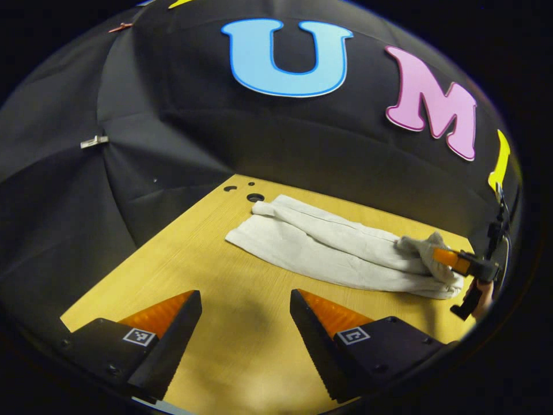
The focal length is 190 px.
From where the picture was taken, the spot at (357, 305) is about 27.8 cm away.
The depth at the spot at (395, 195) is 52.9 cm.
The camera is separated from the spot at (93, 202) by 42.8 cm.
Of the spot at (336, 288) and the spot at (99, 173), the lower depth value goes to the spot at (336, 288).
In camera coordinates, the wooden table at (199, 271) has a depth of 30.7 cm.
From the look of it, the spot at (343, 165) is 51.9 cm from the camera.
From the lens, the spot at (276, 199) is about 57.1 cm away.
